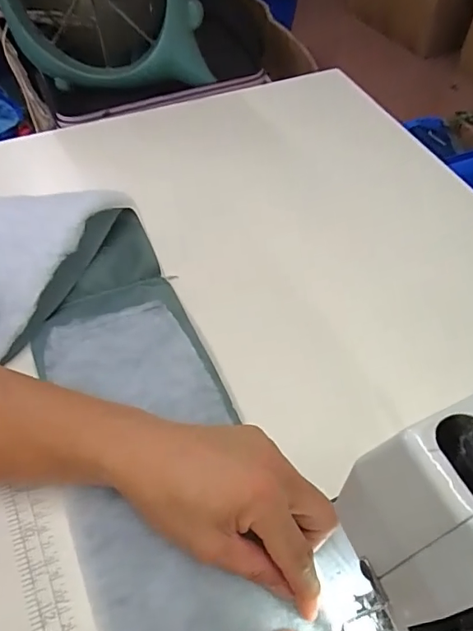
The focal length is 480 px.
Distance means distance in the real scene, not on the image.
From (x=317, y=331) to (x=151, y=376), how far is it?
27.2 cm

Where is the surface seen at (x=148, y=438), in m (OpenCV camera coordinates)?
(-0.051, 0.073, 0.279)

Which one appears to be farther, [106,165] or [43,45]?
[43,45]

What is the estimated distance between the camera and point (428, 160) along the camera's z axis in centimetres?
54.2

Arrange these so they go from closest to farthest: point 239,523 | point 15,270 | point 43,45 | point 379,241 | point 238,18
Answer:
point 239,523 → point 15,270 → point 379,241 → point 43,45 → point 238,18

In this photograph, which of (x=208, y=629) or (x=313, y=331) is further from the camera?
(x=313, y=331)

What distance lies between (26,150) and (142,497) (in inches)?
17.49

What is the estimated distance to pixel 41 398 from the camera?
0.302 m

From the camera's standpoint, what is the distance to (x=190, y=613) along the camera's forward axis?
0.860ft

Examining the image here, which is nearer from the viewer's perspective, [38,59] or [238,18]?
[38,59]

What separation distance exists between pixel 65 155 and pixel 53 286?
23.9cm

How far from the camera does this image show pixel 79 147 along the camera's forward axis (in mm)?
562

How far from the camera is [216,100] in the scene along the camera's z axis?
0.624m

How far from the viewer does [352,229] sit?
1.843 ft

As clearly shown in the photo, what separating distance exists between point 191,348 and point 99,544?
145 mm

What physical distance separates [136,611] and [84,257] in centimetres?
26.4

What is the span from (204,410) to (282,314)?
254 millimetres

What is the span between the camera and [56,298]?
0.396m

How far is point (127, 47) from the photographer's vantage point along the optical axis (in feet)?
2.502

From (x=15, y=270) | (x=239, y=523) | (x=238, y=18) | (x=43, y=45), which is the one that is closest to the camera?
(x=239, y=523)

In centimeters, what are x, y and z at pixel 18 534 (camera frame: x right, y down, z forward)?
(-13.8, 14.0, 30.6)

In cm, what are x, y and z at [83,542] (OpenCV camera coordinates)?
(-9.2, 13.8, 28.8)

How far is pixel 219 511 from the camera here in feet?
0.822
